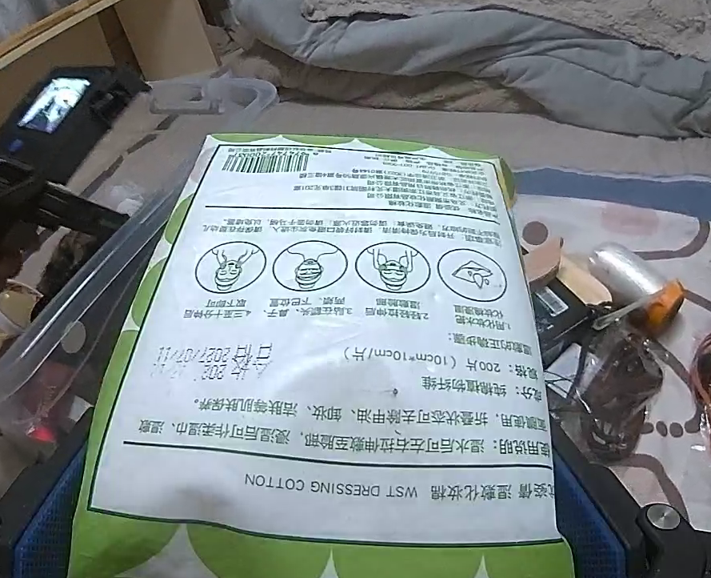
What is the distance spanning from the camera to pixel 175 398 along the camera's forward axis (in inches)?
3.91

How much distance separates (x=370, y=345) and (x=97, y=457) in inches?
2.53

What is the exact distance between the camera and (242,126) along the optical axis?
0.370 m

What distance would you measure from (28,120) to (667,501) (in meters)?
0.496

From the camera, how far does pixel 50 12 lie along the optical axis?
0.862 metres

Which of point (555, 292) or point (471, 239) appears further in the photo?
point (555, 292)

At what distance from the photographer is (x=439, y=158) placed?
0.531ft

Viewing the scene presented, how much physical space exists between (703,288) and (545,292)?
0.169 m

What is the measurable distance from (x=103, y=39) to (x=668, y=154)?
117.2cm

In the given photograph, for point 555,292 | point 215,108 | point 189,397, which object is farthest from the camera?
point 215,108

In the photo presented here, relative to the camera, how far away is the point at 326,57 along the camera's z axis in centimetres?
73.4

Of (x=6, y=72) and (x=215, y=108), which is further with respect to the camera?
(x=6, y=72)

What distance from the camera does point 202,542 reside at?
0.081 m

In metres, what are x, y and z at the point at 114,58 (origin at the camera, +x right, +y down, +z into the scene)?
(-0.576, -0.561, 1.006)

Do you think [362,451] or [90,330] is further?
[90,330]

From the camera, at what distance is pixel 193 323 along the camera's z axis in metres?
0.113

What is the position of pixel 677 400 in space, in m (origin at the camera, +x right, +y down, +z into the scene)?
(0.246, 0.085, 0.313)

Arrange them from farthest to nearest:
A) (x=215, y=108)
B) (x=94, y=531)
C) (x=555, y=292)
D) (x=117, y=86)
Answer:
1. (x=215, y=108)
2. (x=555, y=292)
3. (x=117, y=86)
4. (x=94, y=531)

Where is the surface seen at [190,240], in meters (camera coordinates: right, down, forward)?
(-0.046, -0.013, 0.133)

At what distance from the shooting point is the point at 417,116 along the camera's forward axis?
2.442 feet

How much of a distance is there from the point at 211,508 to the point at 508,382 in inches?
2.67

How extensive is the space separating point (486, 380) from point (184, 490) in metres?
0.067

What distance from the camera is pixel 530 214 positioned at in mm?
456
